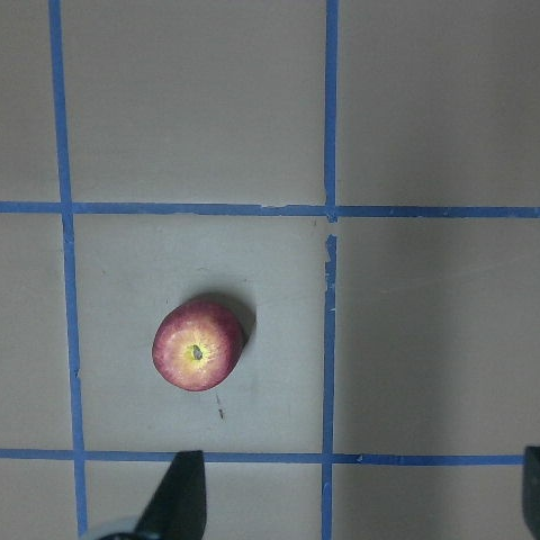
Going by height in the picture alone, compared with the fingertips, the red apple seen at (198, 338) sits higher.
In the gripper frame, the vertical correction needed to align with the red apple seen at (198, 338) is 2.6 cm down.
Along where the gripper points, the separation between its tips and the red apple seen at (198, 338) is 26.4 cm.
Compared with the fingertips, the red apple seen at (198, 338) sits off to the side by 11.4 cm to the left.
